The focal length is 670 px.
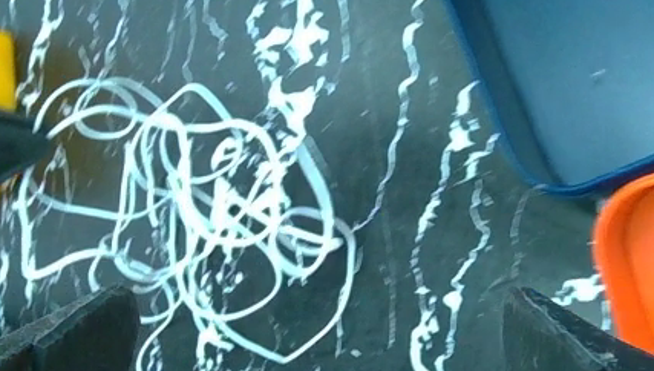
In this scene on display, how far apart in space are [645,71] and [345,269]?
0.508 ft

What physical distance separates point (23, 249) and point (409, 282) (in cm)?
30.2

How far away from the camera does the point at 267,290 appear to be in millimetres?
343

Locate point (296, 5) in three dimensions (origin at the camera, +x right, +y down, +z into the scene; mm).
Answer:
(-15, -89, 337)

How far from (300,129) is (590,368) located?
25.1cm

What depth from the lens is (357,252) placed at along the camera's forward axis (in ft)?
1.03

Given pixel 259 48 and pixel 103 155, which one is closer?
pixel 259 48

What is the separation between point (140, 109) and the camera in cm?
40.2

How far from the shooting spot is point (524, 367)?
12.8 centimetres

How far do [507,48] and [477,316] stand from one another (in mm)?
112

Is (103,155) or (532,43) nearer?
(532,43)

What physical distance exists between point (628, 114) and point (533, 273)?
7.2 centimetres

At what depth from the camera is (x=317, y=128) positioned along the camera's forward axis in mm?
328

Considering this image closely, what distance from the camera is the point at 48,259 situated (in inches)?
17.76

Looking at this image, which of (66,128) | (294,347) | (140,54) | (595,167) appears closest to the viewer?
(595,167)

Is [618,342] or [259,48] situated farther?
[259,48]

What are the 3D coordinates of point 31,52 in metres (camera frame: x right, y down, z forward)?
(-0.202, -0.090, 0.466)

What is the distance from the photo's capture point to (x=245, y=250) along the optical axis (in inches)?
13.85

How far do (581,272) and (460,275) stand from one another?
51 mm

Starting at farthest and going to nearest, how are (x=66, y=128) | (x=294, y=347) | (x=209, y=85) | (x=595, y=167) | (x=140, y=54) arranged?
1. (x=66, y=128)
2. (x=140, y=54)
3. (x=209, y=85)
4. (x=294, y=347)
5. (x=595, y=167)

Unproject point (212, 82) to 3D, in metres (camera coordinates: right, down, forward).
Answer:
(-0.062, -0.056, 0.369)

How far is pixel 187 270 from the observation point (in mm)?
376

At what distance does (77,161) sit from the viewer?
17.14 inches
